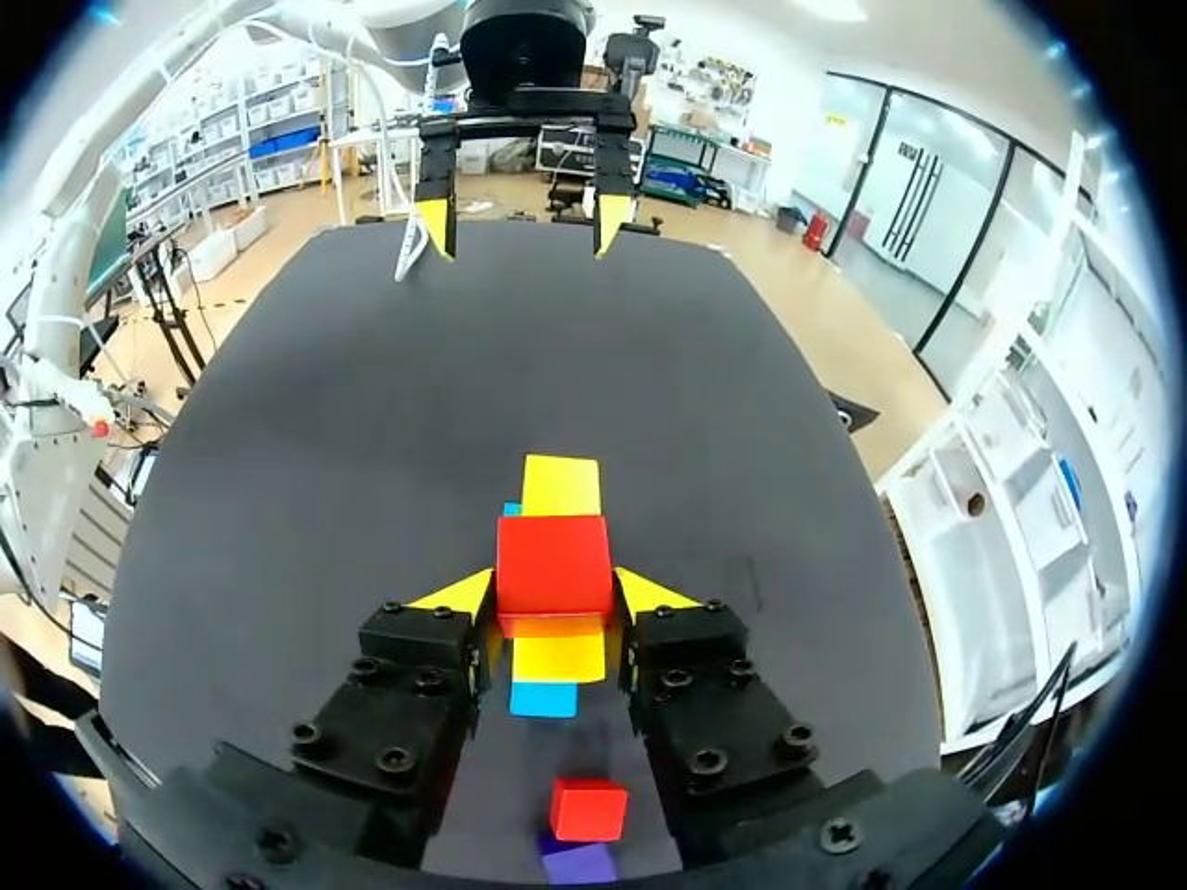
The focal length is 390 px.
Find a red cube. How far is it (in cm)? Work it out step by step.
Position in the image: (553, 557)
Opposite edges: (497, 568), (611, 568)
Size in the image = 611 - 497 = 114 px
Actual size: about 2.9 cm
Distance from the camera = focal length * actual size / size in the image = 390 * 2.9 / 114 = 9.9 cm
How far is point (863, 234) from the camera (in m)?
2.85
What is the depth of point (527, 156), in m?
3.27
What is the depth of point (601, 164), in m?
0.19
